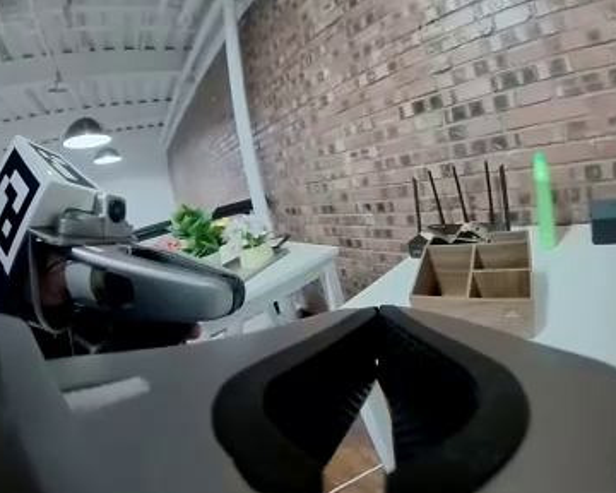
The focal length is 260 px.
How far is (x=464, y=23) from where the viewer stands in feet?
1.595

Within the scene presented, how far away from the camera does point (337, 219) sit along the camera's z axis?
134.0cm

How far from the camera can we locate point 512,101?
1.602 feet

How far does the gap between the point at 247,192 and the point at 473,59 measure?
199.0 centimetres

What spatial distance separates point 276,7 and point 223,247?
1.386m

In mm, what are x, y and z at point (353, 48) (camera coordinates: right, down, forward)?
(144, -806, 861)

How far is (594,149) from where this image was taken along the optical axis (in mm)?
360

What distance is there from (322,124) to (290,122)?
11.94 inches

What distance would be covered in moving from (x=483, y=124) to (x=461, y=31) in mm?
310

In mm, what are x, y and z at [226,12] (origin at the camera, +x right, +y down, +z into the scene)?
(-674, -1509, 1361)

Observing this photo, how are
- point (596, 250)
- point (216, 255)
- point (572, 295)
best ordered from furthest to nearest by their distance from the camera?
point (216, 255), point (596, 250), point (572, 295)

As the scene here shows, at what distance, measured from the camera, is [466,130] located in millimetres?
638

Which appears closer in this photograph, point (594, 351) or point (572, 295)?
point (594, 351)

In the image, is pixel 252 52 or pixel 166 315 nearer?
pixel 166 315

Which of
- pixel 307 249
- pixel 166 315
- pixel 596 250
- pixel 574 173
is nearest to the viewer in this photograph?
pixel 166 315

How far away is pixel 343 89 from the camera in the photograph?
989mm

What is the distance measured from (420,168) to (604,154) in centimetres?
59.8

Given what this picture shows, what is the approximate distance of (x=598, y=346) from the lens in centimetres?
20.3

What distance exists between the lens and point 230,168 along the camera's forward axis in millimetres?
2437

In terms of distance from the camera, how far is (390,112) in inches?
33.01

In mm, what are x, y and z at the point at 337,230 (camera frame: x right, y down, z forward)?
(154, -83, 1372)

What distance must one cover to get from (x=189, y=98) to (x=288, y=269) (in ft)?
11.125

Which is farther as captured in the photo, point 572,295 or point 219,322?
point 219,322
